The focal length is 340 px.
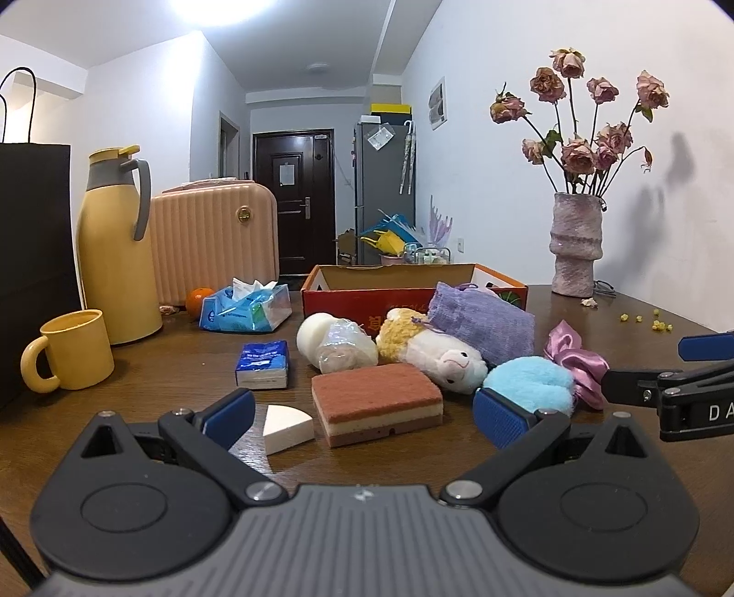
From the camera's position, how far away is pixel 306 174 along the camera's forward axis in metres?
4.556

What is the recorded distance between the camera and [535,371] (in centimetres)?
27.0

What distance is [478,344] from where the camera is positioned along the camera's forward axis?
0.337 meters

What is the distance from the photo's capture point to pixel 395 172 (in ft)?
10.012

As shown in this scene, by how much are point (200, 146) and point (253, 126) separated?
1996 millimetres

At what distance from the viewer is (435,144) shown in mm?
2381

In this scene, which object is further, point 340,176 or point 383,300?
point 340,176

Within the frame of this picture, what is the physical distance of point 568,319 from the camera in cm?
53.8

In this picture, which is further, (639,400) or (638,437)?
(639,400)

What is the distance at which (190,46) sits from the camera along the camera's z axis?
2.080m

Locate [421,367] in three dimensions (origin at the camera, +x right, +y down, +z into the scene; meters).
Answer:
(0.052, 0.056, 0.312)

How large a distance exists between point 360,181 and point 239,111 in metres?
2.173

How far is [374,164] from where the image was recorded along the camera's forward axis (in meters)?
3.012

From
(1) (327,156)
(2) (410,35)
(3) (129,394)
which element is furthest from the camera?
(1) (327,156)

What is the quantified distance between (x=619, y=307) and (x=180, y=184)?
116.65 inches

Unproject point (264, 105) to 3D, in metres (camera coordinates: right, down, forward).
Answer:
(-1.438, -2.853, 4.117)

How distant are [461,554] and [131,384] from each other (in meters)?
0.413

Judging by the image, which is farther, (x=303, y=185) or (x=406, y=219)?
(x=303, y=185)

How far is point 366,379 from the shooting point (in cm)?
29.7

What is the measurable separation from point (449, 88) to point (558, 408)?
2.310 metres

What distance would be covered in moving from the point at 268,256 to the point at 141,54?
3.266 metres

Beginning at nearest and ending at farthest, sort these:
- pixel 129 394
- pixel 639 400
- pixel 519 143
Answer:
pixel 639 400, pixel 129 394, pixel 519 143

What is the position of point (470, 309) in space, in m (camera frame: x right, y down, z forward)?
(0.110, 0.003, 0.349)
